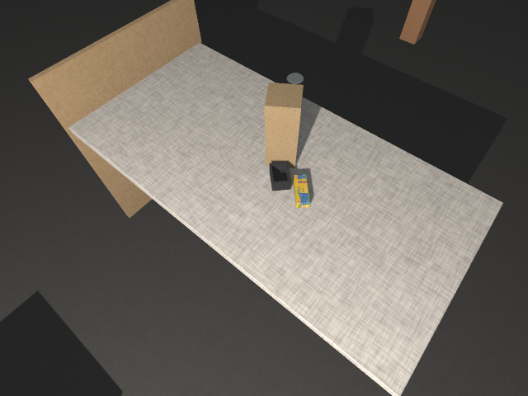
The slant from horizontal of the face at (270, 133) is 90 deg.
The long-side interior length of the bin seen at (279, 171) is 6.3 cm.
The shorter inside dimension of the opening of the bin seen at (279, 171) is 4.5 cm.
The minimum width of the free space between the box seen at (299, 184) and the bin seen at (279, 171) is 0.9 cm.
